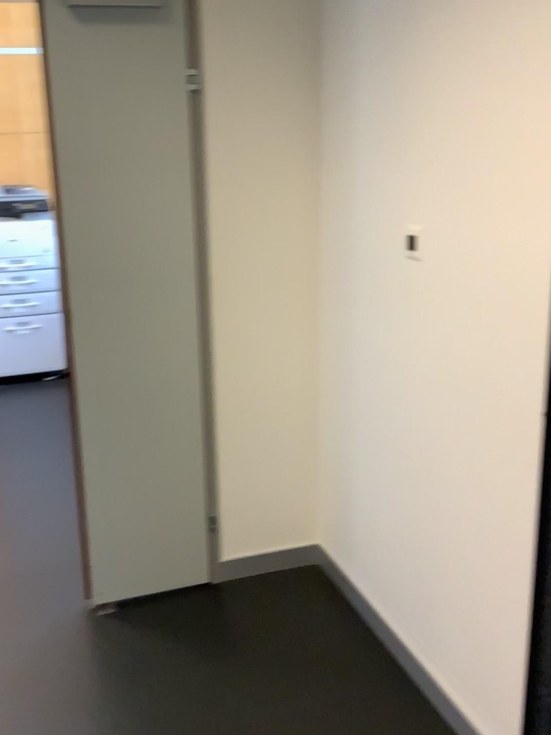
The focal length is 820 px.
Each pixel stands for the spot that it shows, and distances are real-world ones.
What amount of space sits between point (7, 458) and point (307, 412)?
1.87 metres

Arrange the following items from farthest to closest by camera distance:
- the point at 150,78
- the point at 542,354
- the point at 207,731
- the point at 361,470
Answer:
1. the point at 361,470
2. the point at 150,78
3. the point at 207,731
4. the point at 542,354

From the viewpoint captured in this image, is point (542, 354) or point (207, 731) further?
point (207, 731)

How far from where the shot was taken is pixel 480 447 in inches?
77.5

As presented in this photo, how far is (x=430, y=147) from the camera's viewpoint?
2020 millimetres

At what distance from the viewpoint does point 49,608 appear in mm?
2837

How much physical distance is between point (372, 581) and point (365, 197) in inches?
47.9

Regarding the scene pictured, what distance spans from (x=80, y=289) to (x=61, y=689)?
1200 millimetres

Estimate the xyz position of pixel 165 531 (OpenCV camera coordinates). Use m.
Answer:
(-0.39, 0.58, 2.90)

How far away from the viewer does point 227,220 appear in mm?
2679

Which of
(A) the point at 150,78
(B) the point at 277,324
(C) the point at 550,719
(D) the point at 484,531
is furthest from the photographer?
(B) the point at 277,324

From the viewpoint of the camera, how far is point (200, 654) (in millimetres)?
2590

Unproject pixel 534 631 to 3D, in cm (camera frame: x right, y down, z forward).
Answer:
(48, 49, 157)

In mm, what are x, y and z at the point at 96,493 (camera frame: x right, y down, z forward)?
(-599, 420, 2742)

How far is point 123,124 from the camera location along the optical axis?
246 centimetres

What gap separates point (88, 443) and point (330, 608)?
3.25 ft

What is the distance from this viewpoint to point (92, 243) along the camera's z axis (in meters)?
2.53

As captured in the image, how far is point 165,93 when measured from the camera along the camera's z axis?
97.7 inches

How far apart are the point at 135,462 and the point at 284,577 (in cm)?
71

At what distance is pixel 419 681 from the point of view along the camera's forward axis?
2422 millimetres

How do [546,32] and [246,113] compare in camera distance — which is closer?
[546,32]

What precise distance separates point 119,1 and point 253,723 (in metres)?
2.08

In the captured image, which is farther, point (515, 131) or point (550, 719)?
point (515, 131)
